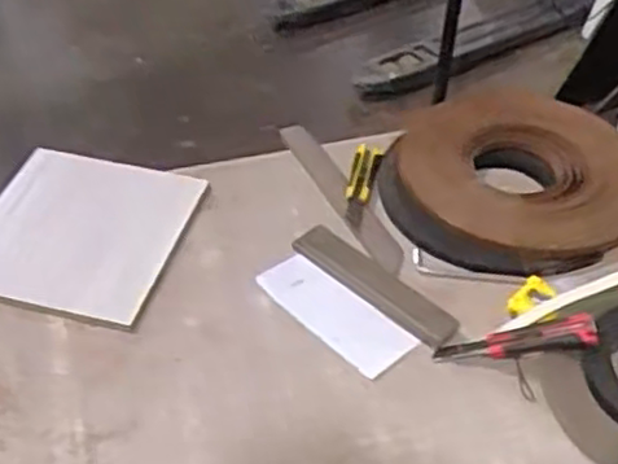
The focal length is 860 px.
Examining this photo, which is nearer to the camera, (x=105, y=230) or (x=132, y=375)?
(x=132, y=375)

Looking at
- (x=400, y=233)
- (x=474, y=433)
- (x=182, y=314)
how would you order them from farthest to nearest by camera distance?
(x=400, y=233)
(x=182, y=314)
(x=474, y=433)

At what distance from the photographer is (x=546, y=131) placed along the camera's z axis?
1.278m

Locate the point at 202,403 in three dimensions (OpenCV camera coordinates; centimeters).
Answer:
(-12.0, 19.4, 97.1)

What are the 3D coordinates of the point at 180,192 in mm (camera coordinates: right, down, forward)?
(-178, -55, 1191)

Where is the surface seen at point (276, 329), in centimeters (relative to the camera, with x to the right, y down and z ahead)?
(-3.9, 11.9, 104.9)

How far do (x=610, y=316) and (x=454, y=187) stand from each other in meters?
0.322

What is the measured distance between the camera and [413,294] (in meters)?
1.090

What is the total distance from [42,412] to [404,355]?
0.422m

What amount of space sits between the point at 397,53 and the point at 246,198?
1804mm

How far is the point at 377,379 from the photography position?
1.016m

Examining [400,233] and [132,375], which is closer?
[132,375]

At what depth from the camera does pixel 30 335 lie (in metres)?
1.023

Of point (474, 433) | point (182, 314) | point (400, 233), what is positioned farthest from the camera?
point (400, 233)

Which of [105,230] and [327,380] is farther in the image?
[105,230]

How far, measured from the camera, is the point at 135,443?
3.021 ft

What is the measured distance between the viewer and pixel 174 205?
1.173 m

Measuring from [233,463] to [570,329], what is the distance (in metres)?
0.404

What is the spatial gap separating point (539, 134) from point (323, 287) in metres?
0.417

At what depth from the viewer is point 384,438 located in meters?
0.956

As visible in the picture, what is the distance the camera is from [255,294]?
107.9 centimetres

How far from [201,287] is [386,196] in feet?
0.990

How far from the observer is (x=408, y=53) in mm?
2858
